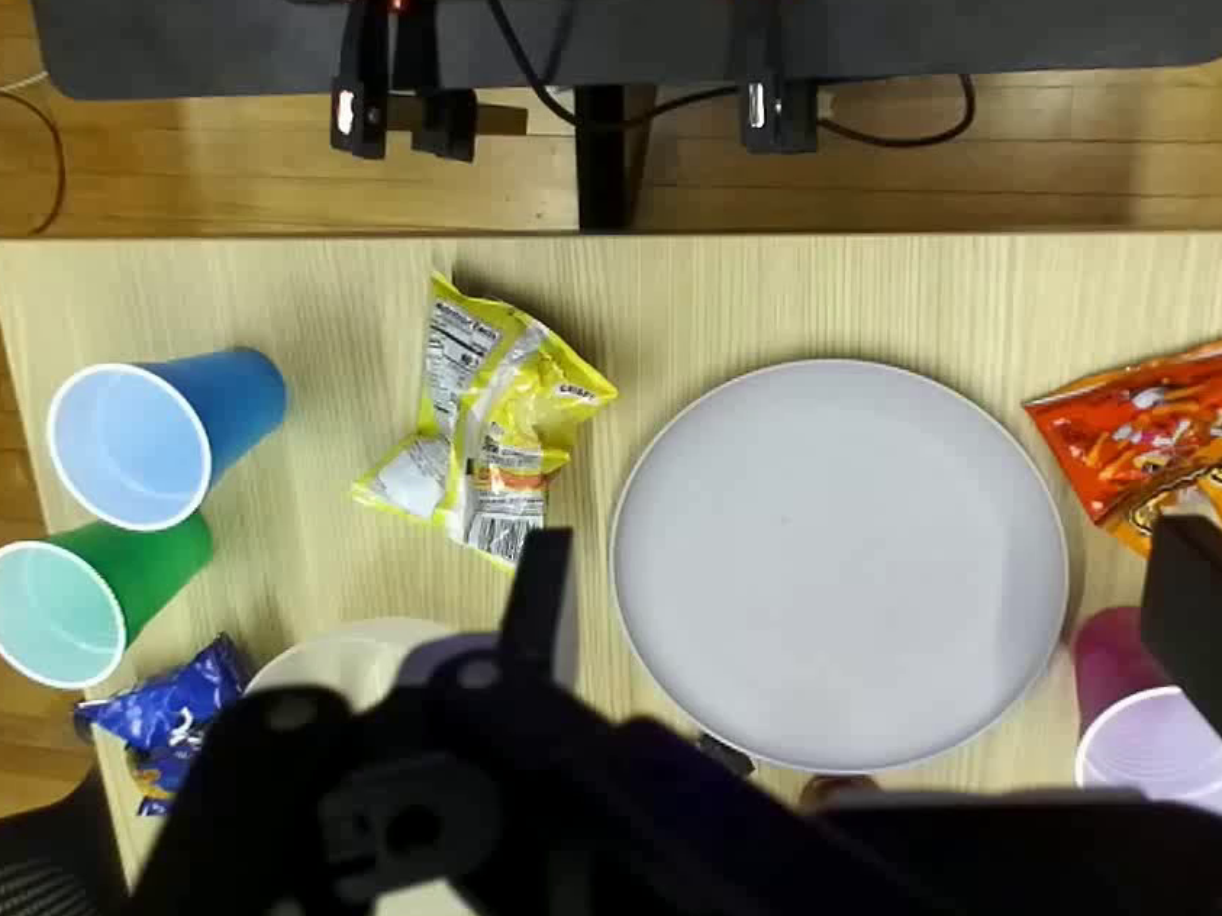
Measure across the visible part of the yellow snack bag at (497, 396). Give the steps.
Real span ≈ 13.0 cm
Endpoints: (440, 526), (532, 318)
Span in pixels = √((532 − 440)² + (526 − 318)²) = 227 px
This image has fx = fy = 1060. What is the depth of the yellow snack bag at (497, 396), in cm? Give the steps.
Depth = focal length × real span / span in pixels = 1060 × 13.0 / 227 = 60.7 cm
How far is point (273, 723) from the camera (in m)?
0.104
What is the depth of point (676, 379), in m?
0.618
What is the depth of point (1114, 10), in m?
0.532
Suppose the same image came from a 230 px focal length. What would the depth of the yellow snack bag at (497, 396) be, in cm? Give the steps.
Depth = focal length × real span / span in pixels = 230 × 13.0 / 227 = 13.2 cm
